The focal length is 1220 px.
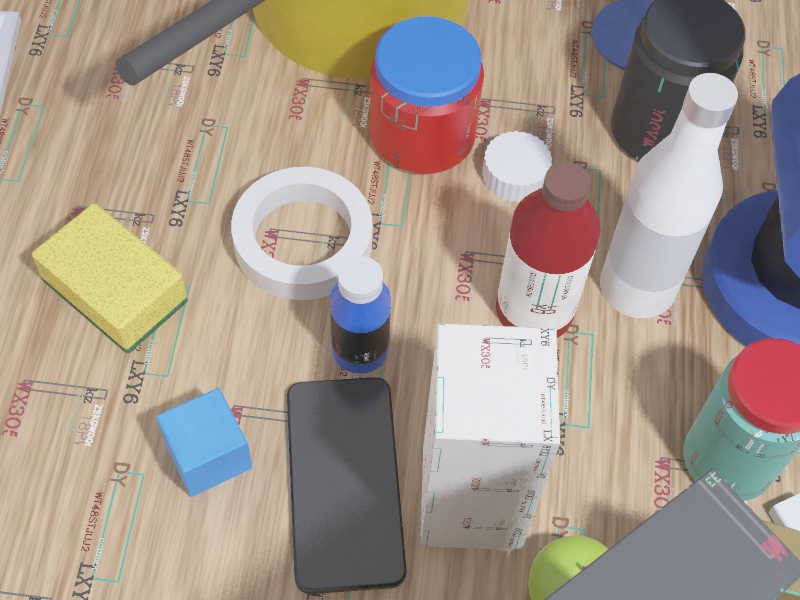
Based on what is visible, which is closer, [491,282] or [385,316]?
[385,316]

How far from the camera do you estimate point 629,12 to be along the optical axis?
42.72 inches

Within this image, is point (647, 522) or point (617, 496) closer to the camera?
point (647, 522)

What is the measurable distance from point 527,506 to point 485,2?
0.514 meters

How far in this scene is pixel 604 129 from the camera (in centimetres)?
102.3

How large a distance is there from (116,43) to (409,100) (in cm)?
29.6

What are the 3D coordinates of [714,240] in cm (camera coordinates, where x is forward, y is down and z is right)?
(93.2, -4.5, 24.0)

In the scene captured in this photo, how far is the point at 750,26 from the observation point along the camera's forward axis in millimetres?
1087

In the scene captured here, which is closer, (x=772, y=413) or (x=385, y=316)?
(x=772, y=413)

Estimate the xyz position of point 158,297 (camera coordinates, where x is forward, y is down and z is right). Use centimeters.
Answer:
(88.6, -0.2, -17.5)

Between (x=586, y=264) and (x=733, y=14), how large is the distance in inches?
9.50

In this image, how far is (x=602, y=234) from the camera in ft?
3.184

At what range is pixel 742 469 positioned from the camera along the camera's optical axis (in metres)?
0.808

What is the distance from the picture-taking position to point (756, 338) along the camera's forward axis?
2.966 feet

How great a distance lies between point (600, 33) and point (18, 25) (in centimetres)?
50.6

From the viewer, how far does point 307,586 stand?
2.665 feet

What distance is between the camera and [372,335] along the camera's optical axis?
0.854 m
